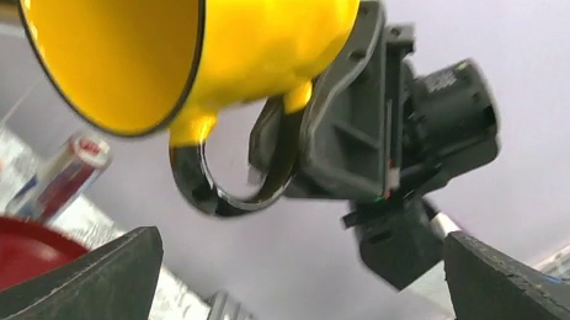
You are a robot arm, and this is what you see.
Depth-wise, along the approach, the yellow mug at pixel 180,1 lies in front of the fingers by 7.5cm.
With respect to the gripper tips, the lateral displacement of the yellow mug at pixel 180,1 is 4.3cm to the left.
